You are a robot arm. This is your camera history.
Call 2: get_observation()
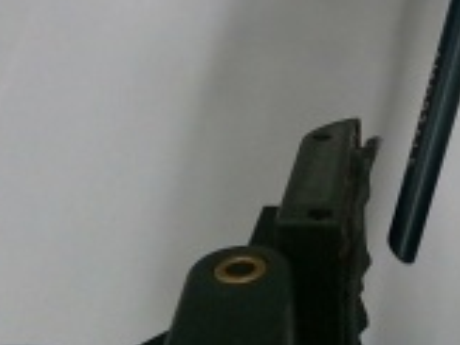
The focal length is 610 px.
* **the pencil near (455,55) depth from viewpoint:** 9.0 centimeters
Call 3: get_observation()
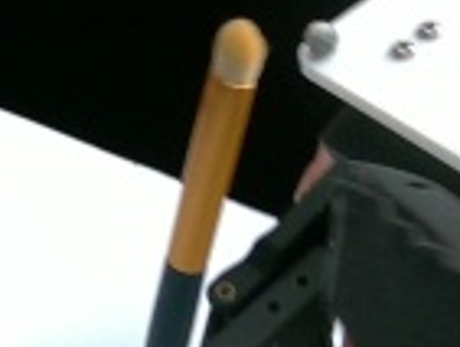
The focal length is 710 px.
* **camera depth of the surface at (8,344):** 35.1 centimeters
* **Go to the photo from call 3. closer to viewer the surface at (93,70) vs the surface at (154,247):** The surface at (154,247)
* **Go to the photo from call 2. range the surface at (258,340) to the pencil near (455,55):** 5.5 centimeters
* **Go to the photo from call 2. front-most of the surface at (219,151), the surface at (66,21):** The surface at (219,151)
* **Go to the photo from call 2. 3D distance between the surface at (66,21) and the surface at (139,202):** 9.2 centimeters
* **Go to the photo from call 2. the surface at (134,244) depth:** 20.8 centimeters
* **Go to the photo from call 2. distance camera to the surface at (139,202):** 21.4 centimeters
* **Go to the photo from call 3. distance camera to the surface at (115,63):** 131.5 centimeters
